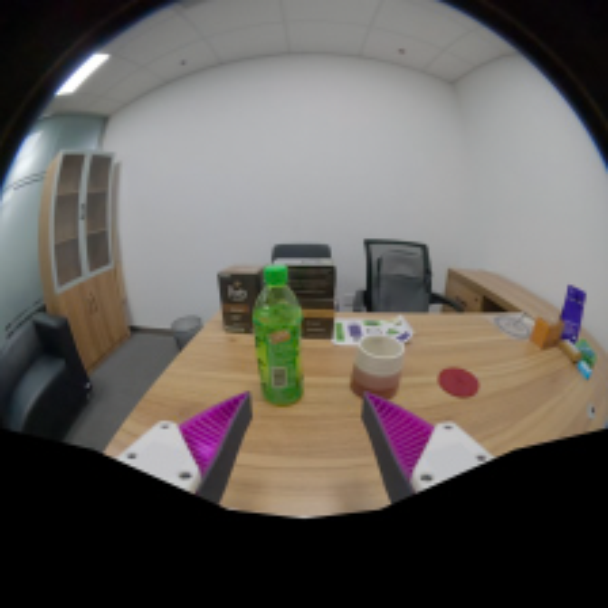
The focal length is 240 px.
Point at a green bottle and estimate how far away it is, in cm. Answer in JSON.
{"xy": [278, 313], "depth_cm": 30.3}
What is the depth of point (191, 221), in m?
1.695
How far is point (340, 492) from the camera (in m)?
0.205
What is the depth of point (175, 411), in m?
0.318
